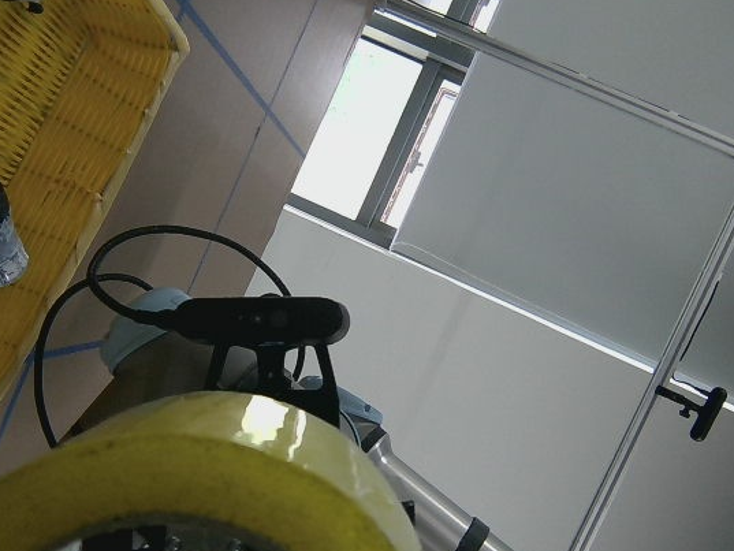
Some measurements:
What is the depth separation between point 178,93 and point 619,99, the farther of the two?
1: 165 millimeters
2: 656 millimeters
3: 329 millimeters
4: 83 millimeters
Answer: 2: 656 millimeters
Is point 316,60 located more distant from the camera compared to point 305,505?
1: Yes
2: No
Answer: 1: Yes
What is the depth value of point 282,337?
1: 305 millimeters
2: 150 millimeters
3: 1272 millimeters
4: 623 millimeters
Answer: 1: 305 millimeters
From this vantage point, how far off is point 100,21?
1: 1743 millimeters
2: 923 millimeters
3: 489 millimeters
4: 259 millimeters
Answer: 3: 489 millimeters
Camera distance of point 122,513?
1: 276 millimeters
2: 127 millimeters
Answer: 2: 127 millimeters
